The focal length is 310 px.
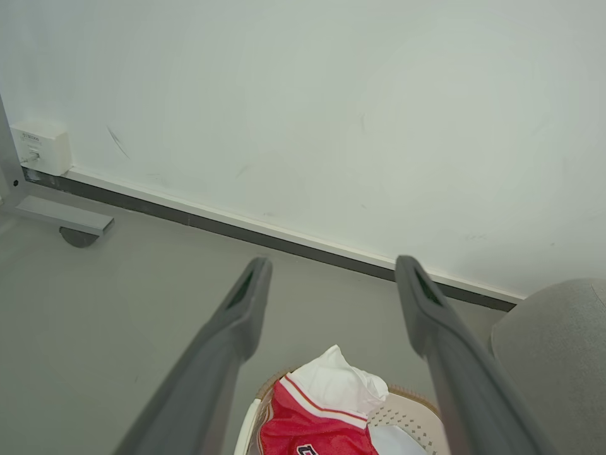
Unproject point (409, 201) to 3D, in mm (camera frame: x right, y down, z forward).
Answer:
(243, -58, 688)

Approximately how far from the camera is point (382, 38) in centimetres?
51.2

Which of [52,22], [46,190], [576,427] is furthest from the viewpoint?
[46,190]

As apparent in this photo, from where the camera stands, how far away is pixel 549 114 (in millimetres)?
540

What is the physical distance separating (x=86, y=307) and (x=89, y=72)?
43.9 centimetres

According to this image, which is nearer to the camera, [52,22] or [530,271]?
[52,22]

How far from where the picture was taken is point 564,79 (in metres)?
0.503

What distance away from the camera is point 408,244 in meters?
0.758

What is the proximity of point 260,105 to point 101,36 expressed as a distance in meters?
0.296

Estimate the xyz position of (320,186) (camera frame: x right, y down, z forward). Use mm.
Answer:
(41, -91, 692)

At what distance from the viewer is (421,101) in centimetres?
56.0

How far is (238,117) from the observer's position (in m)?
0.623

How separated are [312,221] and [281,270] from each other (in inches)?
5.64

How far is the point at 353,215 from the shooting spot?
0.727 meters

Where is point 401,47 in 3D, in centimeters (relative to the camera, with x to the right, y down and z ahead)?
(16.7, -30.4, 51.5)

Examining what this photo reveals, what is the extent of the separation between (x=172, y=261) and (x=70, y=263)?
0.187 meters

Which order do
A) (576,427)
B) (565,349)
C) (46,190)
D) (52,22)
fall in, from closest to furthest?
1. (576,427)
2. (565,349)
3. (52,22)
4. (46,190)

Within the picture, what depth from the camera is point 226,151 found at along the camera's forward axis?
2.201 ft

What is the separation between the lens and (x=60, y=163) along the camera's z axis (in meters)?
0.699

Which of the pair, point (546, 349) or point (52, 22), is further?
point (52, 22)

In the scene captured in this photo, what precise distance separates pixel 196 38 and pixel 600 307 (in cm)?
80.9

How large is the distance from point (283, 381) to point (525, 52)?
0.645 metres

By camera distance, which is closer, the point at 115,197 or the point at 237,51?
the point at 237,51
